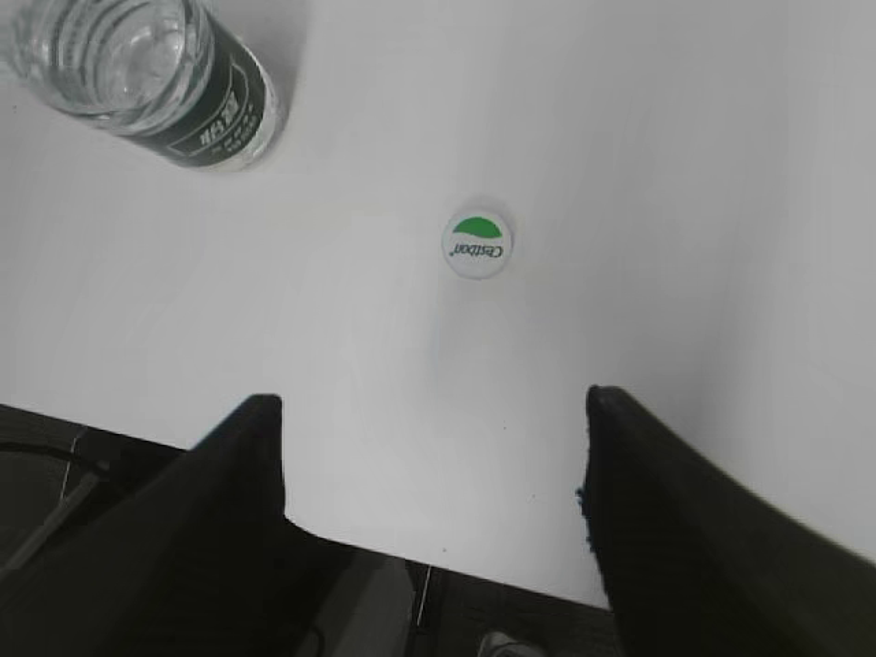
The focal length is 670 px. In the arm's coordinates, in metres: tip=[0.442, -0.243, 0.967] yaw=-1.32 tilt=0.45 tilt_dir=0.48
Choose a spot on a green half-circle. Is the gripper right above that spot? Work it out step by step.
Green half-circle: at (478, 226)
Going straight down, the gripper lands at: (471, 362)
Gap right in the picture ≈ 0.003 m
Gap up in the picture ≈ 0.061 m
Picture right, in the arm's axes = (cos(yaw), sin(yaw)) = (cos(-1.32), sin(-1.32)) = (0.248, -0.969)
Picture up, in the arm's axes = (-sin(yaw), cos(yaw)) = (0.969, 0.248)
Move = gap right × picture right + gap up × picture up = 0.003 × (0.248, -0.969) + 0.061 × (0.969, 0.248) = (0.060, 0.012) m
Goal = tip + move = (0.442, -0.243) + (0.060, 0.012) = (0.502, -0.231) m
Length of the move = √(0.060² + 0.012²) = 0.061 m
Lined up (within 0.02 m)? 0.061 ≥ 0.02, so no
